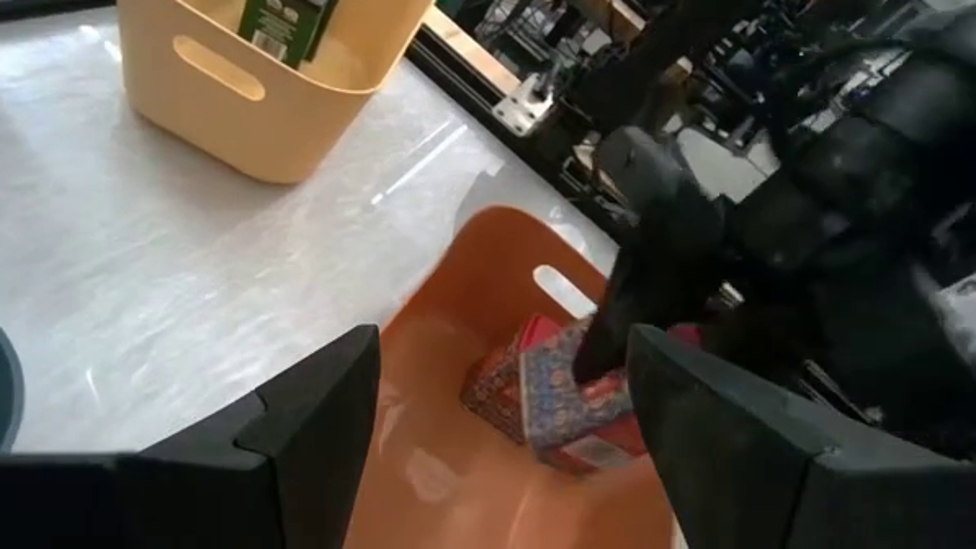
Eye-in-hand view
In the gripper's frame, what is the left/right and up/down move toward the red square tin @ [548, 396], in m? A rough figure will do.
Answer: 0.03 metres to the right, then 0.09 metres down
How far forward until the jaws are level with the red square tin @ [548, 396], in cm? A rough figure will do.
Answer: 12 centimetres
